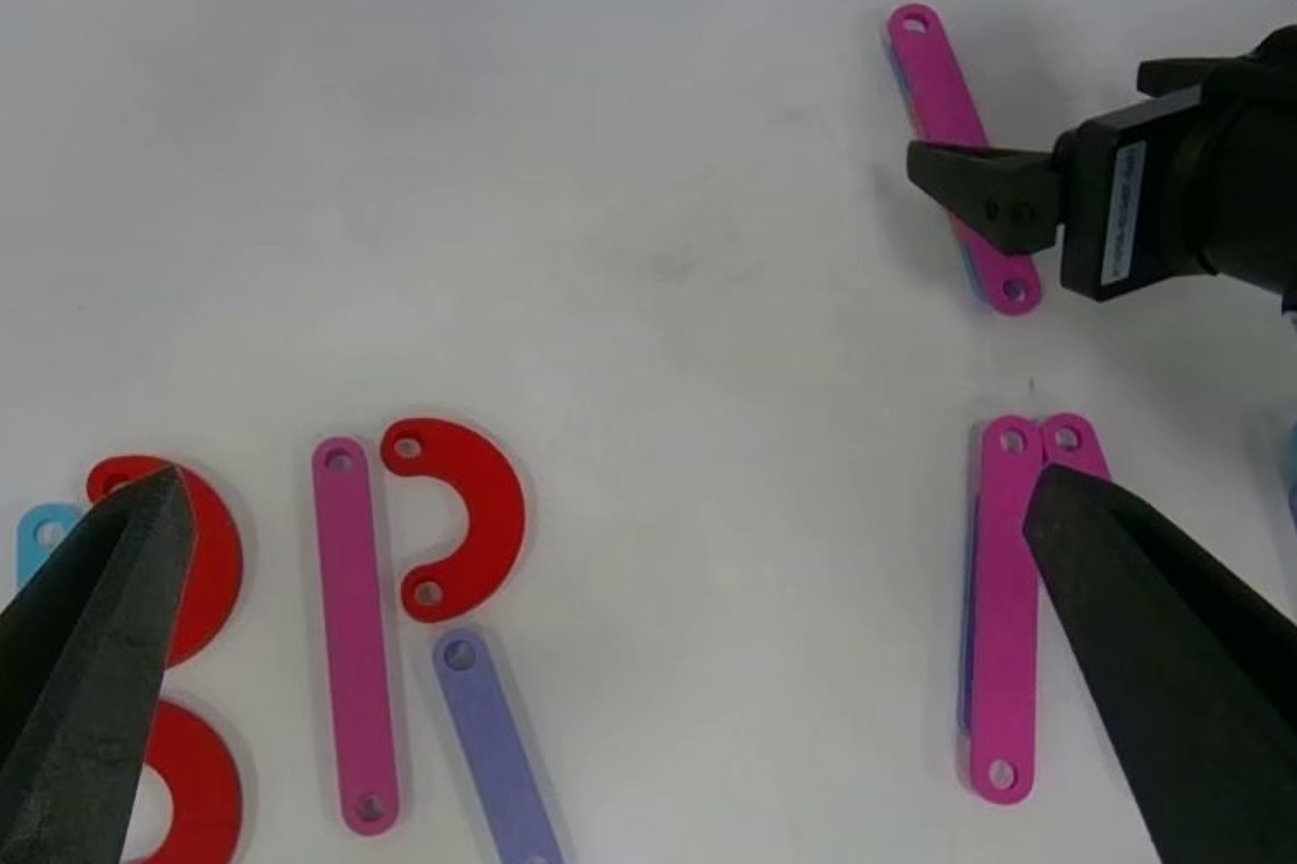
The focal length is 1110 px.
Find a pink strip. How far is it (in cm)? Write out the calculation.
Pixel: (343, 458)
Opposite edges: (339, 437), (372, 835)
Apparent span = √((372 - 339)² + (835 - 437)²) = 399 px
Physical span ≈ 13.1 cm
Depth = focal length · physical span / apparent span = 1110 · 13.1 / 399 = 36.4 cm
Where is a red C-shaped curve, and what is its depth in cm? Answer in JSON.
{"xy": [427, 450], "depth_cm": 37.6}
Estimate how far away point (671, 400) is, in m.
0.388
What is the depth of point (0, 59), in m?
0.414
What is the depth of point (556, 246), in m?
0.403
